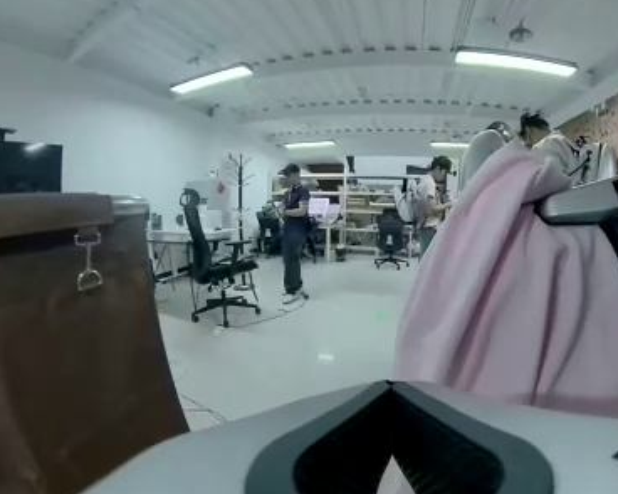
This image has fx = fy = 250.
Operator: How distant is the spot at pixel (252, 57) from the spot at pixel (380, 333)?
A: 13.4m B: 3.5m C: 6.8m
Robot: B: 3.5m
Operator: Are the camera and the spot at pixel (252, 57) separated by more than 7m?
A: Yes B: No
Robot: B: No
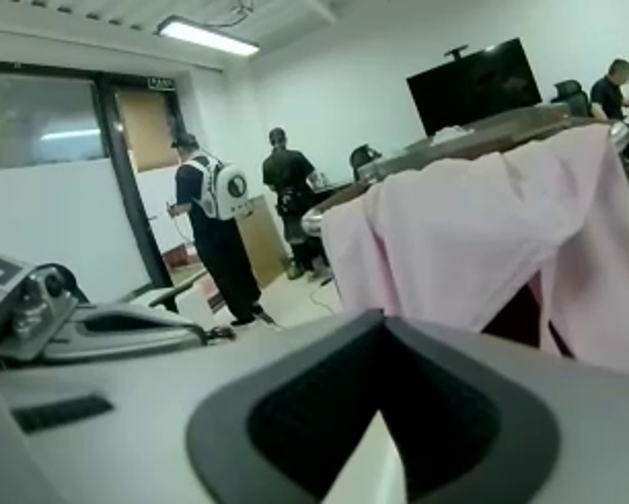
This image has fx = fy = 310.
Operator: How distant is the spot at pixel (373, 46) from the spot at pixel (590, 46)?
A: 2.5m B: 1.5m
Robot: A: 2.5m
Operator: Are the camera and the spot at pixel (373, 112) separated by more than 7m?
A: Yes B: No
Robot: B: No
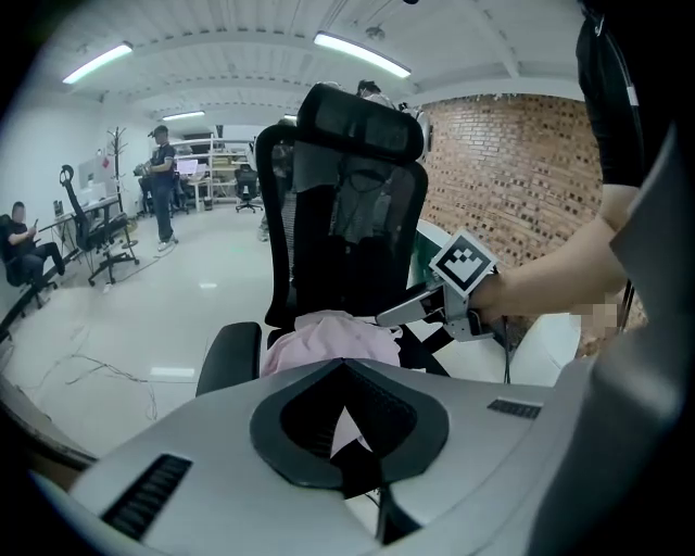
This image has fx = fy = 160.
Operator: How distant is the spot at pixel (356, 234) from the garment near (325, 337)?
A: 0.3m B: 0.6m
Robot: A: 0.3m
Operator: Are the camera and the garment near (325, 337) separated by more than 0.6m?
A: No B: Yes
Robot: A: No
